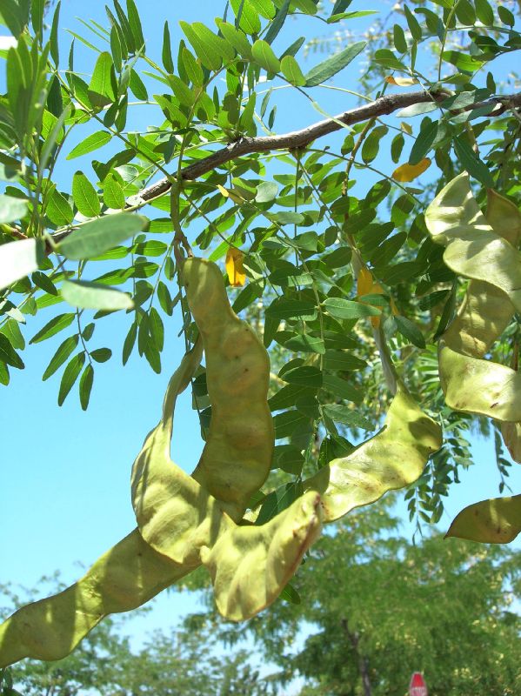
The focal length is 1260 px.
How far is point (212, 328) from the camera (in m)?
0.560
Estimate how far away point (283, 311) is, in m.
0.675
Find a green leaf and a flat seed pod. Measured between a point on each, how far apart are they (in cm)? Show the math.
Green leaf: pixel (101, 235), depth ≈ 43.4 cm
Flat seed pod: pixel (230, 391), depth ≈ 55.0 cm
Offset in the image plane ≈ 7.1 cm
Depth offset = 55.0 - 43.4 = 11.6 cm
Total distance = √(offset in the image plane² + depth offset²) = √(7.1² + 11.6²) = 13.6 cm
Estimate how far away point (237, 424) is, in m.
0.548
